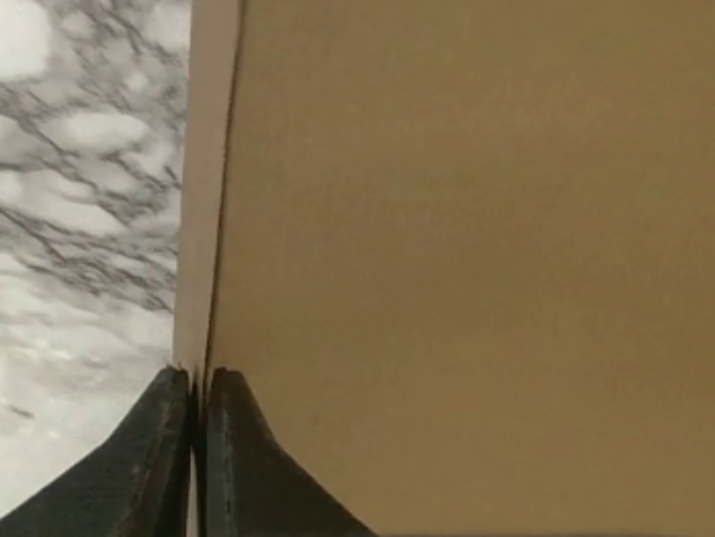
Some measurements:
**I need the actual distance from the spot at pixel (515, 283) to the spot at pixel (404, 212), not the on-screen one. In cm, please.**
about 3.3 centimeters

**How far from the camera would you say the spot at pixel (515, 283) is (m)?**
about 0.219 meters

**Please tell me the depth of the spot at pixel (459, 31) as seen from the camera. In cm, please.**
about 20.0 centimeters

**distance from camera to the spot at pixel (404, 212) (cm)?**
about 20.9 centimeters

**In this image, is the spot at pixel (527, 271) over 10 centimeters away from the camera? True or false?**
true

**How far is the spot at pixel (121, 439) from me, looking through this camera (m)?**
about 0.107 meters

